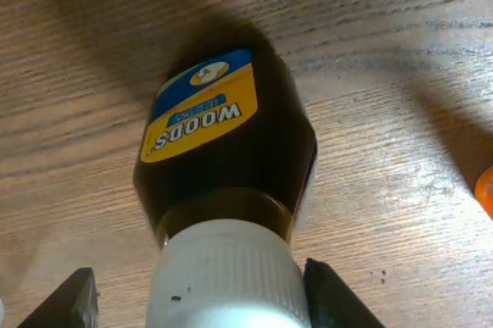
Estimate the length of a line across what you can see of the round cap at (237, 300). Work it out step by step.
Physical size ≈ 2.7 cm
Endpoints: (150, 300), (305, 300)
Apparent size = 305 - 150 = 155 px
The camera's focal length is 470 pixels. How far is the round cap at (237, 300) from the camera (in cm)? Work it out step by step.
Distance = focal length * physical size / apparent size = 470 * 2.7 / 155 = 8.2 cm
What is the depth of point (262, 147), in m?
0.109
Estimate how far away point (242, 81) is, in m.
0.137
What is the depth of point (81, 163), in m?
0.200
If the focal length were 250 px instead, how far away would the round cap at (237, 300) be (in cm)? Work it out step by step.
Distance = focal length * physical size / apparent size = 250 * 2.7 / 155 = 4.4 cm
